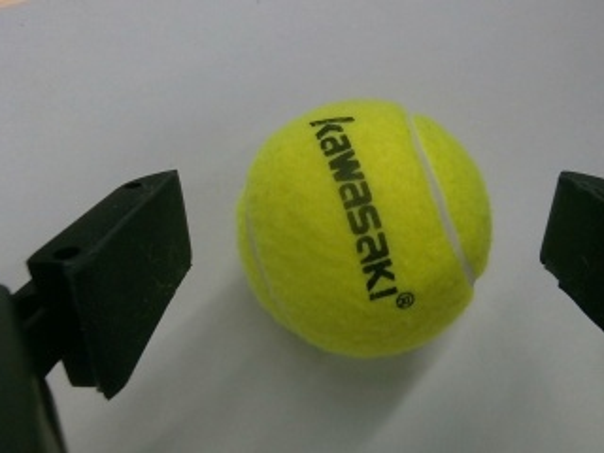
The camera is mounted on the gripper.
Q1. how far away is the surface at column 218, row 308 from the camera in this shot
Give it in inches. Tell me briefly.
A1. 5.1 in, roughly.

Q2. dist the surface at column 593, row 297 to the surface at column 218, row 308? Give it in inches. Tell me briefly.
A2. Estimated: 4.0 in.

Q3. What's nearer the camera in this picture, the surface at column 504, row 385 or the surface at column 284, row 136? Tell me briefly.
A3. The surface at column 284, row 136 is nearer.

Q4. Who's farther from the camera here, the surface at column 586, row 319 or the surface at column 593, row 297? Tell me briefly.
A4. The surface at column 586, row 319 sits farther back.

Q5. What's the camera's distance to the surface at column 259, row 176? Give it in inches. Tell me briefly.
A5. Approximately 3.6 in.

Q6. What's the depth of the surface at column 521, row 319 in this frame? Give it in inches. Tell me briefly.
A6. Somewhere near 5.3 in.

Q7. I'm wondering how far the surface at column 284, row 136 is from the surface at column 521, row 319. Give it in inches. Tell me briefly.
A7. Looks like 4.1 in.

